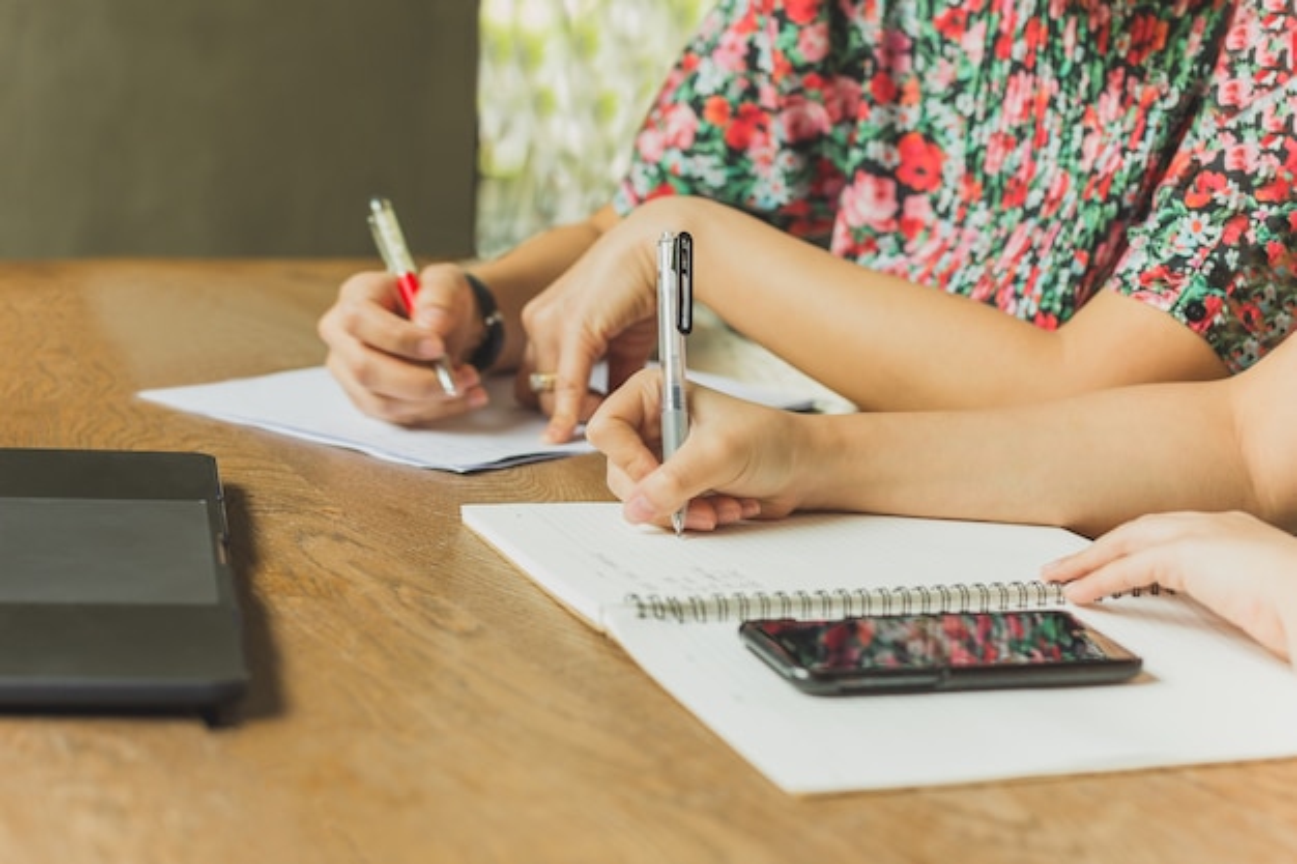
In the comparison between the black smartphone located at column 939, row 651 and the pen clip located at column 684, row 282, the closer to the camera is the black smartphone.
The spiral binding wire located at column 854, row 599 sits 1039 millimeters from the camera.
The estimated width of the pen clip located at column 684, row 282 is 7 millimeters.
The photo places the red pen located at column 402, row 272 at a depth of 1472 millimeters.
